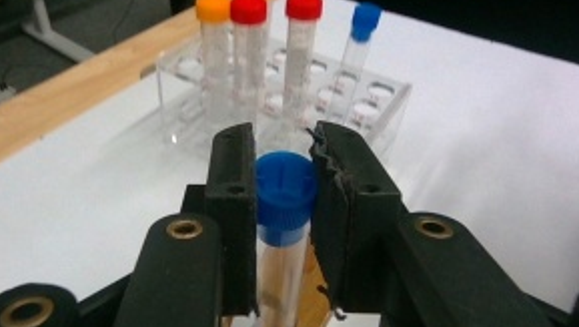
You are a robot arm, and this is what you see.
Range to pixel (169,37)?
Depth: 19.8 inches.

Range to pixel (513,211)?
Depth: 12.5 inches.

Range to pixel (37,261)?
Depth: 9.7 inches.

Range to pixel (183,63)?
Depth: 11.6 inches.

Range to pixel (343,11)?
Depth: 21.2 inches.

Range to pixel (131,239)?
Depth: 10.5 inches.

